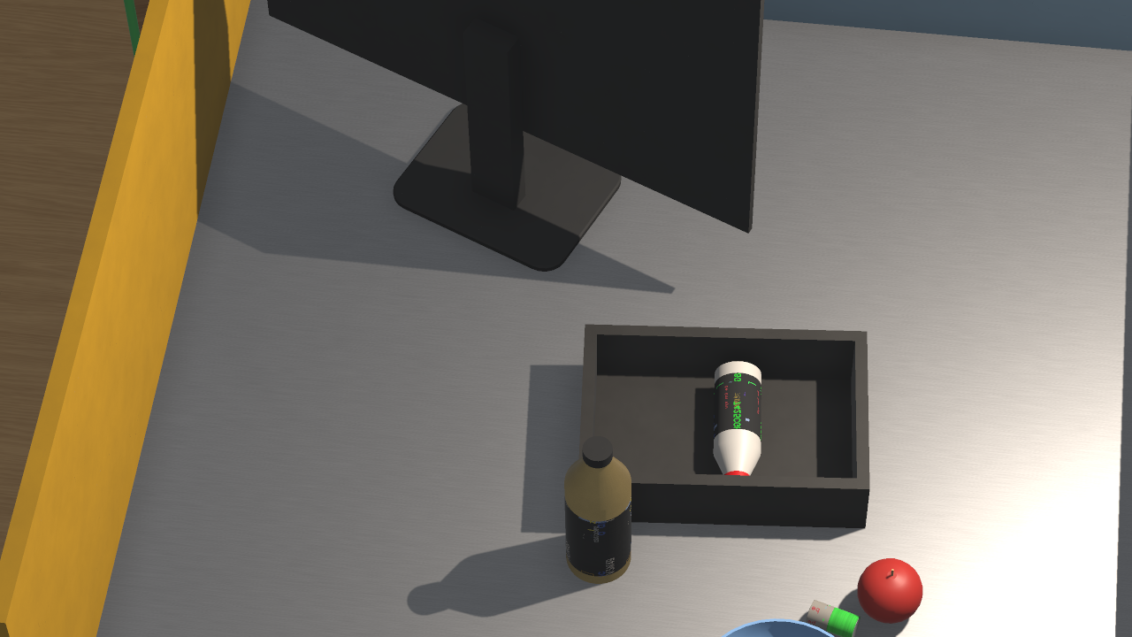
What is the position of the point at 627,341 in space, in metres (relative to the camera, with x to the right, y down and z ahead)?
(0.065, 0.024, 3.475)

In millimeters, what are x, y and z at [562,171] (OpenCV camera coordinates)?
(-4, -166, 3681)

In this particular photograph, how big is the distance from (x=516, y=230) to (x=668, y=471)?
358 mm

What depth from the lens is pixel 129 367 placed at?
3.382 metres

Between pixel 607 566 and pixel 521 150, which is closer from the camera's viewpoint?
pixel 607 566

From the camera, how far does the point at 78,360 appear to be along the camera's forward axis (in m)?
3.151

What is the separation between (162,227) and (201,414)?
0.673 ft

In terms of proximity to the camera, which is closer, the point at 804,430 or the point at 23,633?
the point at 23,633

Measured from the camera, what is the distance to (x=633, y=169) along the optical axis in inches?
138.27

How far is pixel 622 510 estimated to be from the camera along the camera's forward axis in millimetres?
3277

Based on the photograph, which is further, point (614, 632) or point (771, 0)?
point (771, 0)

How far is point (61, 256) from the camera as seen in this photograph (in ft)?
14.531

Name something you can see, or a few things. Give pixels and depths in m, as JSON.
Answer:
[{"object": "battery", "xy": [832, 619], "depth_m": 3.316}, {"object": "bottle", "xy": [598, 514], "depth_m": 3.265}]

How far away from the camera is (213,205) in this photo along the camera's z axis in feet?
12.045

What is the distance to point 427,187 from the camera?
3.670 metres

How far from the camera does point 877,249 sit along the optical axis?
3623 mm

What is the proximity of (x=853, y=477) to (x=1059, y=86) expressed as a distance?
614 millimetres

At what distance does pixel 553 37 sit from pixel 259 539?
608mm
